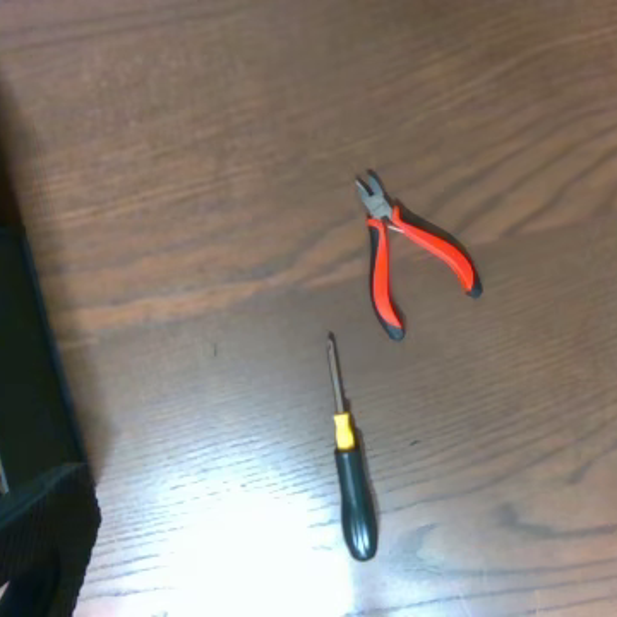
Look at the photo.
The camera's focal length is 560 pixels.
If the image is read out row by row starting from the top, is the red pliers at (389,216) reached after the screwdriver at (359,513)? No.
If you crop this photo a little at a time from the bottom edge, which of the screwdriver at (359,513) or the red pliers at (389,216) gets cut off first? The screwdriver.
